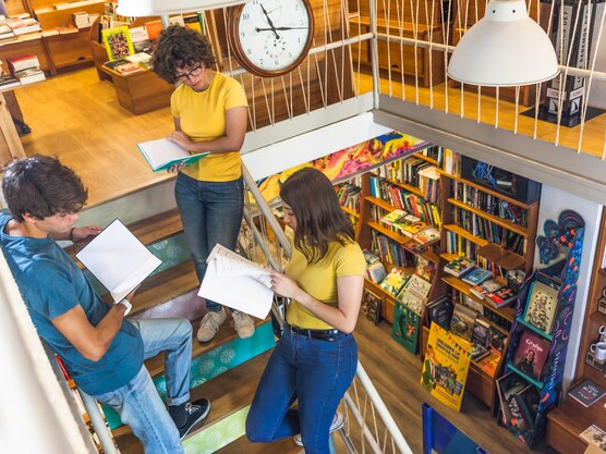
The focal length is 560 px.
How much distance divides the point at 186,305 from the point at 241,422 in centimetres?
71

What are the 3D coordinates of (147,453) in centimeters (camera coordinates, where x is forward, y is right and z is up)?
(210, -58, -85)

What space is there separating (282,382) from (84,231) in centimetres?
100

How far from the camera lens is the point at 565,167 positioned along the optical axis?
3098 mm

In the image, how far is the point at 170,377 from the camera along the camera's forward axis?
228 centimetres

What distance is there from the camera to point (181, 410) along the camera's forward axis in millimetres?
2334

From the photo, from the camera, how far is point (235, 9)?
3181 mm

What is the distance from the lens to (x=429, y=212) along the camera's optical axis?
5.58m

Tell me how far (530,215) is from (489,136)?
107 centimetres

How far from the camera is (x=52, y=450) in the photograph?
28cm

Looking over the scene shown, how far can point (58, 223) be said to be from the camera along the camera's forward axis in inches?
65.0

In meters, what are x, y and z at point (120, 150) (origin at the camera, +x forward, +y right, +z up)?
(4.31, -1.41, 0.59)

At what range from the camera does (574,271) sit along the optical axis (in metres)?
3.98

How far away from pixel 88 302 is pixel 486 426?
13.3 feet

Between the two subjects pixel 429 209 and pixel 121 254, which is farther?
pixel 429 209

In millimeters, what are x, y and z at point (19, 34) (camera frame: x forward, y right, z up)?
(3504, -1775, 1207)

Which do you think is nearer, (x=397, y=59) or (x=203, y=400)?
(x=203, y=400)

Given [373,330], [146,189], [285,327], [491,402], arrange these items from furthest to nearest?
[373,330]
[491,402]
[146,189]
[285,327]

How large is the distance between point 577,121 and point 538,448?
106 inches

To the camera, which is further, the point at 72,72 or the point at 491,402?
the point at 72,72

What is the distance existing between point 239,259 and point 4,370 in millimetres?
1766

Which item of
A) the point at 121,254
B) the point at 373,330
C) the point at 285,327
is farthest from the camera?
the point at 373,330

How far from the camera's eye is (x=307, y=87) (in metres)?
3.93
